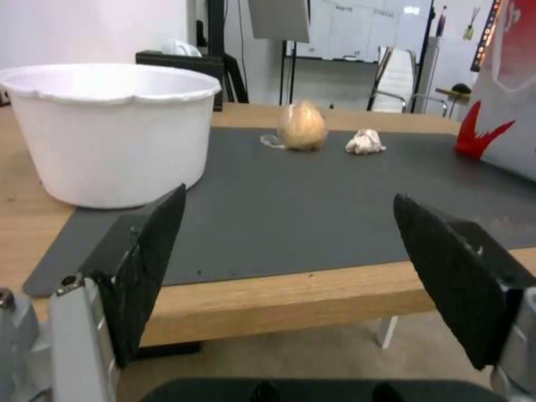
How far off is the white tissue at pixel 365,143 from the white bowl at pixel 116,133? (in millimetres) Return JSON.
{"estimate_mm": 416}
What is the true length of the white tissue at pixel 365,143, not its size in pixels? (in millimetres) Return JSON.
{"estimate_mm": 62}
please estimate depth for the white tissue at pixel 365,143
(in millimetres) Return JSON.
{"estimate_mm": 511}
